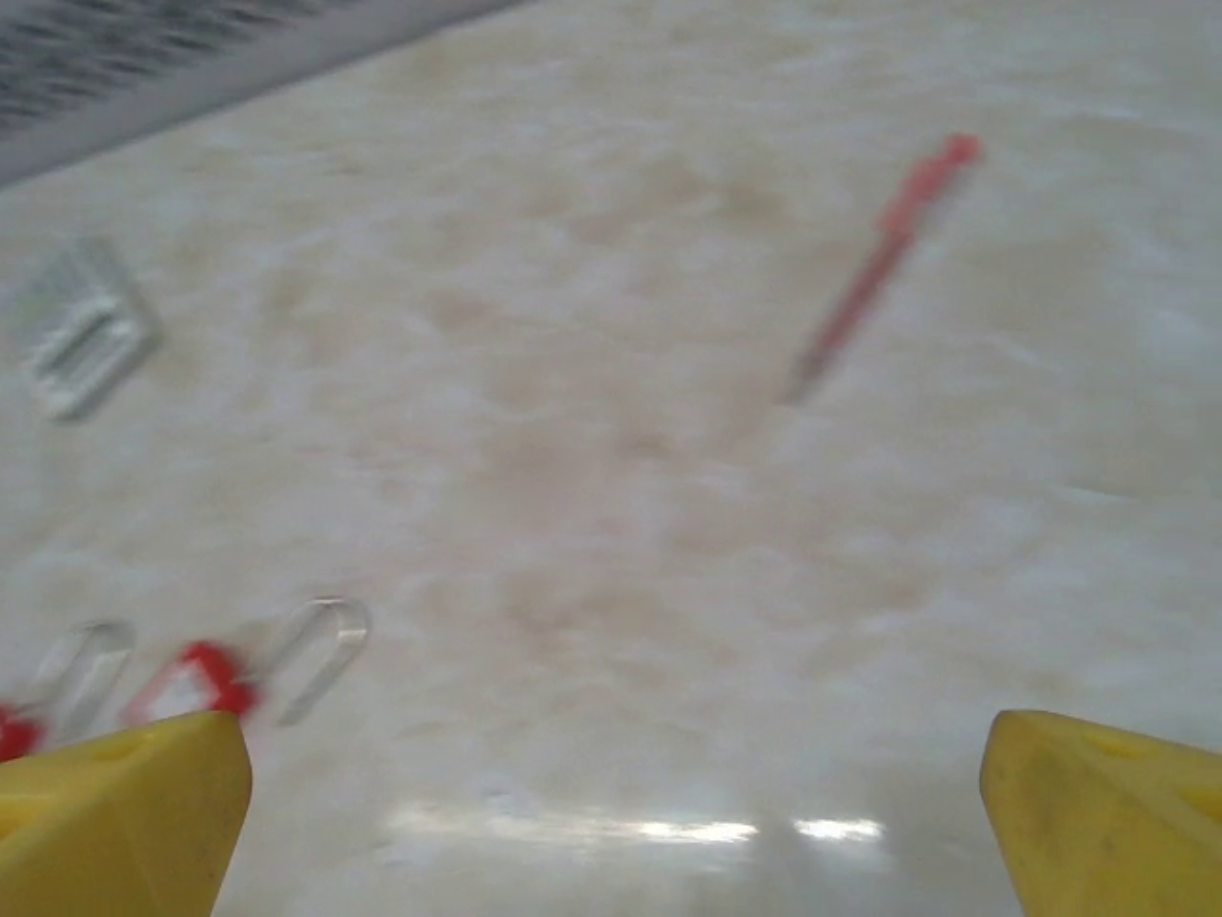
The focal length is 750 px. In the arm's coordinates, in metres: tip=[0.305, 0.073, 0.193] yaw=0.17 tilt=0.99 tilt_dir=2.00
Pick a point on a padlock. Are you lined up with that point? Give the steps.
Padlock: pixel (210, 677)
Spot straight below the gripper: (814, 819)
Gap right in the picture ≈ -0.249 m
Gap up in the picture ≈ 0.060 m
Picture right, in the arm's axes = (cos(yaw), sin(yaw)) = (cos(0.17), sin(0.17)) = (0.986, 0.169)
Picture up, in the arm's axes = (-sin(yaw), cos(yaw)) = (-0.169, 0.986)
Move = gap right × picture right + gap up × picture up = -0.249 × (0.986, 0.169) + 0.060 × (-0.169, 0.986) = (-0.256, 0.017) m
Goal = tip + move = (0.305, 0.073) + (-0.256, 0.017) = (0.049, 0.090) m
Distance to move = √((-0.256)² + 0.017²) = 0.257 m
Lined up (within 0.02 m)? 0.257 ≥ 0.02, so no
